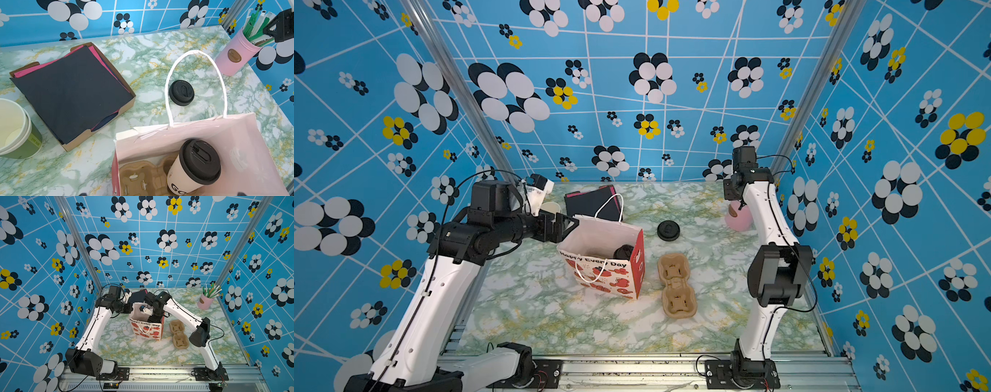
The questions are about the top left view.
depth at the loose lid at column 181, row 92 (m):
0.452
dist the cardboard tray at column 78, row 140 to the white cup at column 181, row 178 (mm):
233
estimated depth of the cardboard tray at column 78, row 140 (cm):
33.9
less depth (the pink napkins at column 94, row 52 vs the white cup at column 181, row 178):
white cup
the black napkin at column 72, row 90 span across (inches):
7.1
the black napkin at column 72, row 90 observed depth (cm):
36.2
